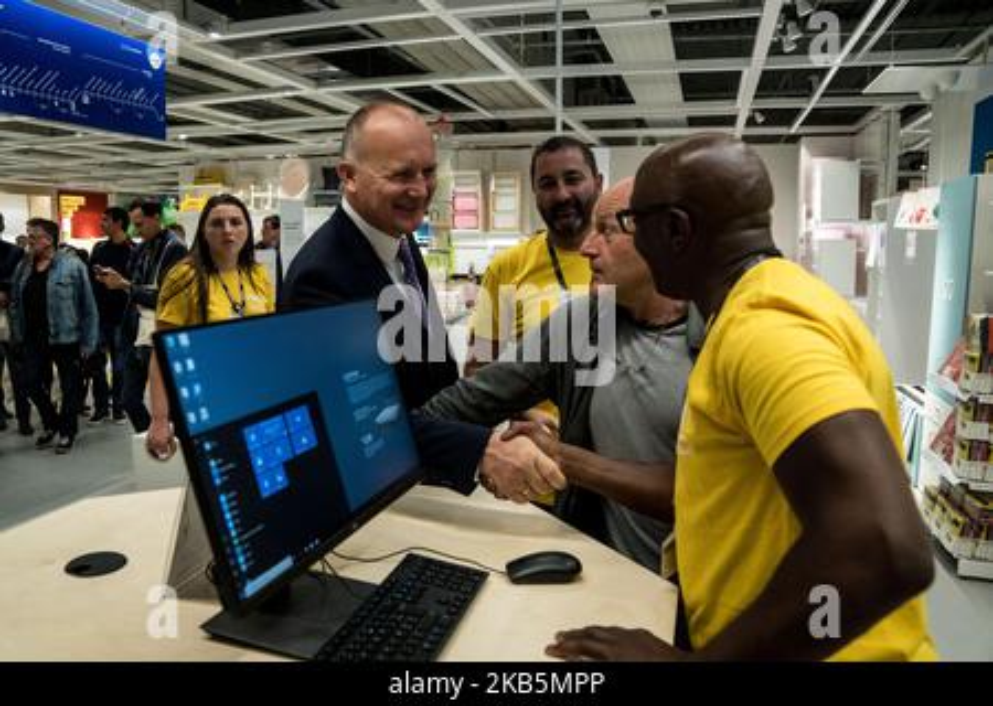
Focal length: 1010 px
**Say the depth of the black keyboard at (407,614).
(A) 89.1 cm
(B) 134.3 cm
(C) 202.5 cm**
(B) 134.3 cm

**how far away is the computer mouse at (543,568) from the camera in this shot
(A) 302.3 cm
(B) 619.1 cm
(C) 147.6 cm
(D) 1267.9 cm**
(C) 147.6 cm

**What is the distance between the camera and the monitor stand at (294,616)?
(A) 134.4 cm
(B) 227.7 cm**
(A) 134.4 cm

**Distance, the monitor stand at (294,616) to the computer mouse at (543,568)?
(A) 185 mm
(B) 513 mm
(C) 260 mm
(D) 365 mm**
(D) 365 mm

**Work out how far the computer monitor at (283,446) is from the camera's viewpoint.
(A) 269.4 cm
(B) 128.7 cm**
(B) 128.7 cm

